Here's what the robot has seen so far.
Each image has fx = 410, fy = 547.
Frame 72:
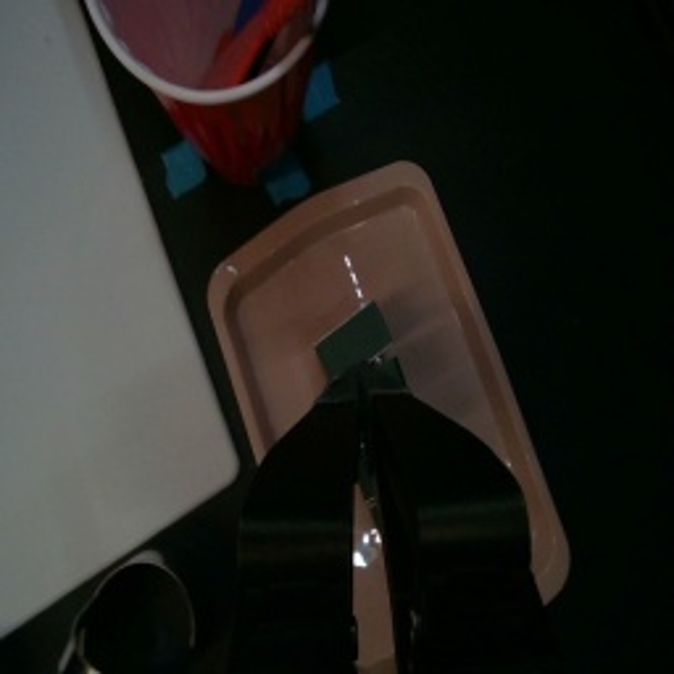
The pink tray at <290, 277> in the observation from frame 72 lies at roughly 26.2 cm from the camera.
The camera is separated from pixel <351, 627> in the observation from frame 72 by 6.7 cm.
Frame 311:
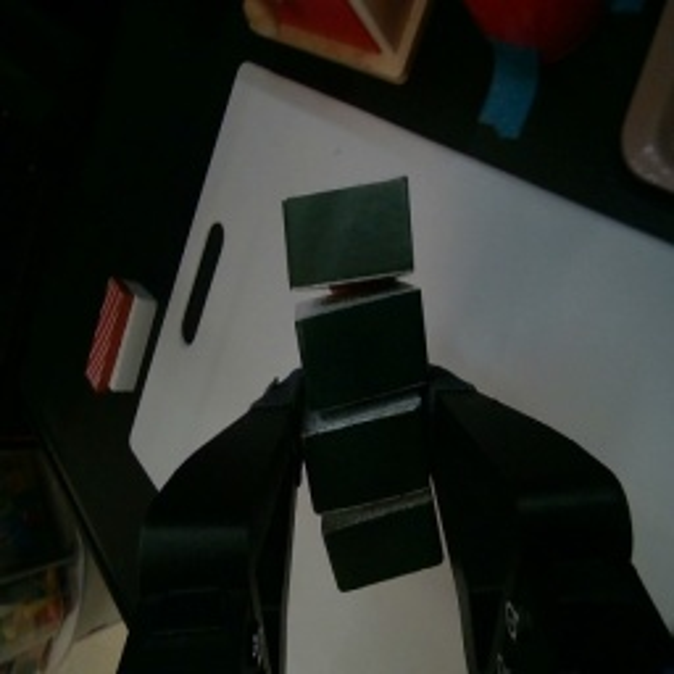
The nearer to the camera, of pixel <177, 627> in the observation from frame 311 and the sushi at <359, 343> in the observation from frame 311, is pixel <177, 627> in the observation from frame 311.
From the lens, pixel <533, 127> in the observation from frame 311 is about 21.5 cm away.
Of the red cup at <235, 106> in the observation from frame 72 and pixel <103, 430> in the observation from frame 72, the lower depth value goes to the red cup at <235, 106> in the observation from frame 72.
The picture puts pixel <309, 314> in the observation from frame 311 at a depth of 11.0 cm.
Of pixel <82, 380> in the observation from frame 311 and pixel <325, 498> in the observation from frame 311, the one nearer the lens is pixel <325, 498> in the observation from frame 311.
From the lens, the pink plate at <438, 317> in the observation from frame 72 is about 26.4 cm away.
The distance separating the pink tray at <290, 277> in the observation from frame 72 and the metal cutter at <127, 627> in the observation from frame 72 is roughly 17.7 cm.
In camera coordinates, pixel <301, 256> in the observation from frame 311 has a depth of 11.2 cm.
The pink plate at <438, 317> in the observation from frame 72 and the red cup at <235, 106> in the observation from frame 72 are 15.3 cm apart.
